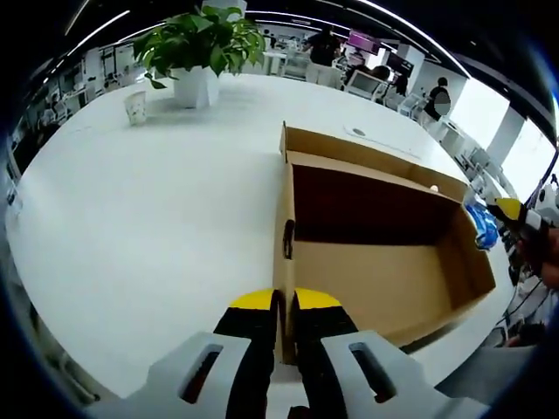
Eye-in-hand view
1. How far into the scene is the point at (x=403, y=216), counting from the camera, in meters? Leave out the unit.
0.193
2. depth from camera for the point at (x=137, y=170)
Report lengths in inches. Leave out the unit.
9.4
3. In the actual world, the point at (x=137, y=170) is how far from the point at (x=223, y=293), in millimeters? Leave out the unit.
259
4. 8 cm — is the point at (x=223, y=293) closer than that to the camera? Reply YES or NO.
NO
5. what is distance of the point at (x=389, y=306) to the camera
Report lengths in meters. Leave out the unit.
0.153
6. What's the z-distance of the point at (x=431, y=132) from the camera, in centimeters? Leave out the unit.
263.7
